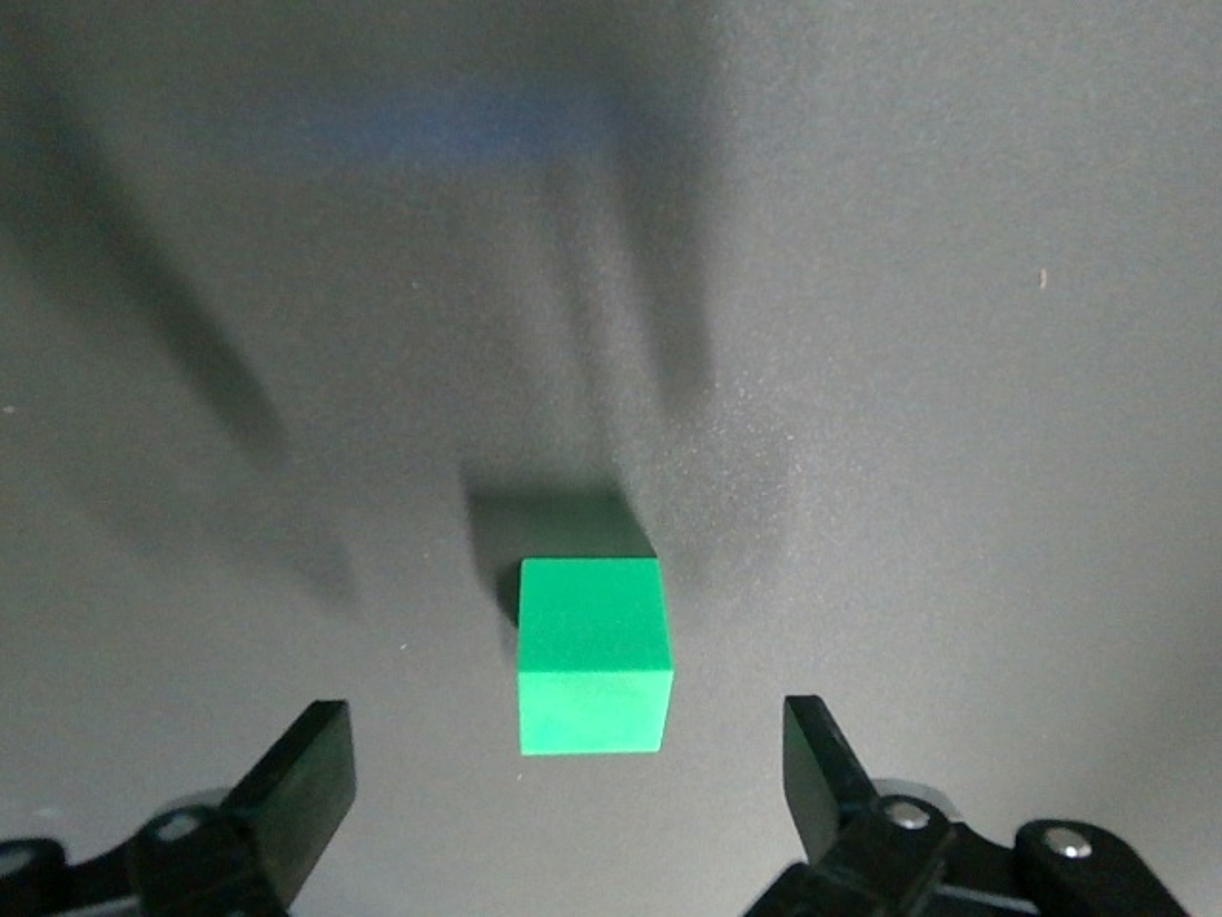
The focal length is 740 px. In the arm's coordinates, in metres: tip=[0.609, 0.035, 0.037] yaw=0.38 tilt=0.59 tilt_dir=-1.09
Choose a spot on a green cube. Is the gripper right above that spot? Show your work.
Green cube: pixel (594, 656)
Spot straight below the gripper: (569, 709)
Error right in the image ≈ 0.006 m
Error up in the image ≈ 0.013 m
Image right, in the arm's axes = (cos(yaw), sin(yaw)) = (cos(0.38), sin(0.38)) = (0.929, 0.371)
Image up, in the arm's axes = (-sin(yaw), cos(yaw)) = (-0.371, 0.929)
Move = error right × image right + error up × image up = 0.006 × (0.929, 0.371) + 0.013 × (-0.371, 0.929) = (0.001, 0.014) m
Goal = tip + move = (0.609, 0.035) + (0.001, 0.014) = (0.610, 0.049) m
Distance to move = √(0.001² + 0.014²) = 0.014 m
Lined up (within 0.02 m)? 0.014 < 0.02, so yes
